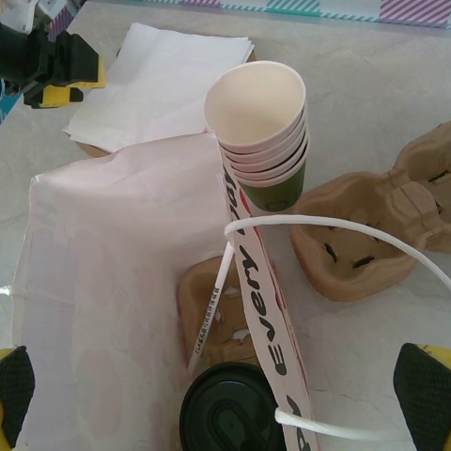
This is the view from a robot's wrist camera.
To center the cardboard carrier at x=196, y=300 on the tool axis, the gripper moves 14 mm left and 174 mm down.
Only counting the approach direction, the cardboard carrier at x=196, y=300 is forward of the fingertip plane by 253 mm.
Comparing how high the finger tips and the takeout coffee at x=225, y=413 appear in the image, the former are higher.
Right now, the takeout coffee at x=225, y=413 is 205 mm from the gripper tips.
